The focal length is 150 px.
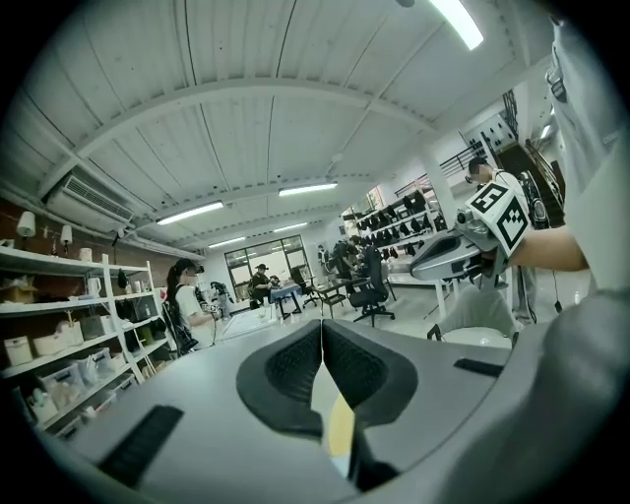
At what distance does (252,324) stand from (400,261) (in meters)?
2.92

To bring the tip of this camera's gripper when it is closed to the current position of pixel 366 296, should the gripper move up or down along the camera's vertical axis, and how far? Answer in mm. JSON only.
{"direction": "down", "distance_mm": 648}

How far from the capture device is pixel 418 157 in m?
2.19

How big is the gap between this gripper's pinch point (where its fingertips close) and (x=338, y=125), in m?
2.36

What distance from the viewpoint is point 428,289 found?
7.955 feet

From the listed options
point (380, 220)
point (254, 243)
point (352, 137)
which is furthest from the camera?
point (254, 243)

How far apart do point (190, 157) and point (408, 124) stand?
3207 millimetres

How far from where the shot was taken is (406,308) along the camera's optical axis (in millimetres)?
2129

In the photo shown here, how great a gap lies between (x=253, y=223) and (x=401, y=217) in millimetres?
3838

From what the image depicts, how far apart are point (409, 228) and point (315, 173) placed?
2.12 meters

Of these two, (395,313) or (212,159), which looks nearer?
(212,159)

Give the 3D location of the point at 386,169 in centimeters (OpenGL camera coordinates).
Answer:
(160.0, 184.1, -298.3)

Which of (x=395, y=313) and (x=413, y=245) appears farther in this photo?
(x=413, y=245)

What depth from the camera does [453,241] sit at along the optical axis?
190mm

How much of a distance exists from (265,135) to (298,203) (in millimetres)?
2455

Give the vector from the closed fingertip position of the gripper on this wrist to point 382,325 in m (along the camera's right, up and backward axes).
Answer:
(0.955, -1.050, -1.822)

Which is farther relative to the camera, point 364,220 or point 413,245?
point 364,220

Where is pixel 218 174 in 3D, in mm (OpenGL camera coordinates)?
(-1489, 1142, -1869)

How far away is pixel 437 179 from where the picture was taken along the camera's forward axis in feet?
6.74

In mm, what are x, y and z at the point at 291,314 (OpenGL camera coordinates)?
(-613, -1612, -3504)

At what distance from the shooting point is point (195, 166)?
4.985 ft

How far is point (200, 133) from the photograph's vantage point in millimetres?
1110

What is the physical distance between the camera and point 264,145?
167.8cm

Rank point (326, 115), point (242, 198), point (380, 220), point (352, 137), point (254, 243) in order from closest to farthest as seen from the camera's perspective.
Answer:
1. point (326, 115)
2. point (352, 137)
3. point (242, 198)
4. point (380, 220)
5. point (254, 243)

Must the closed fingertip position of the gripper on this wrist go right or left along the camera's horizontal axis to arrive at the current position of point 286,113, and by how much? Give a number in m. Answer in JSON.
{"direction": "left", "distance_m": 0.339}

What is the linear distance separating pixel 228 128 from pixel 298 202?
270.5cm

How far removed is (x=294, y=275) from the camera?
4.04 meters
